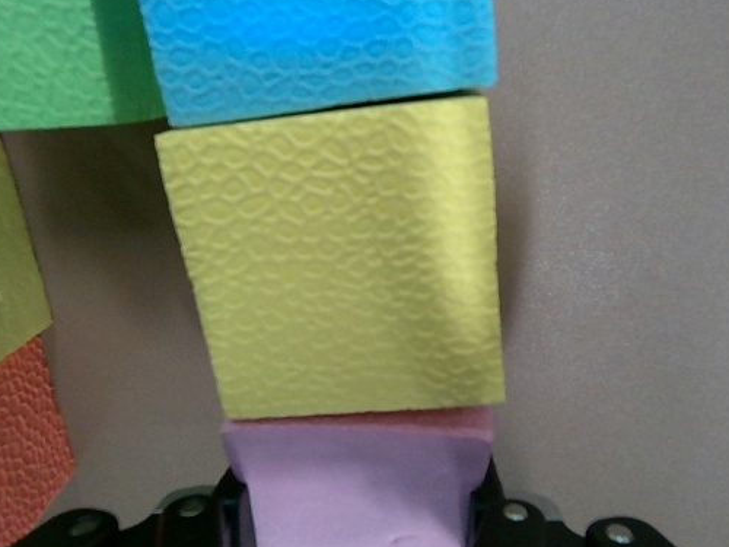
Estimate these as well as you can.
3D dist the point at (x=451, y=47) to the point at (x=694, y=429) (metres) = 0.150
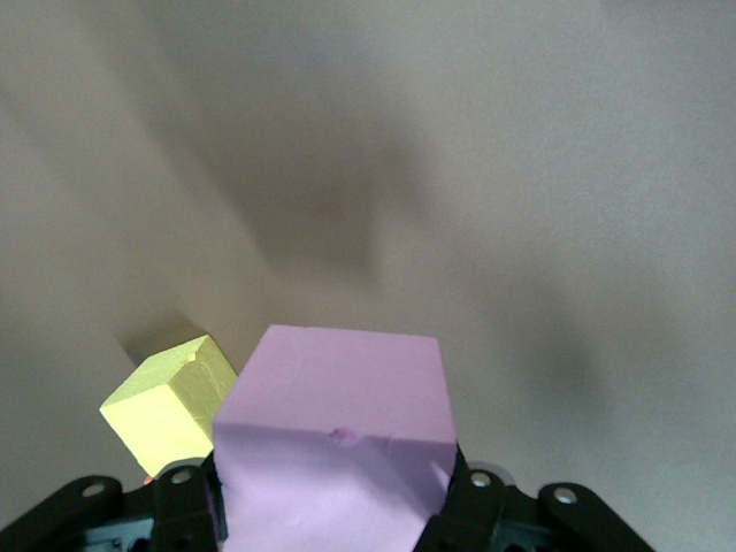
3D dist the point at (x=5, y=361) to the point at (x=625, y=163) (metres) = 0.472
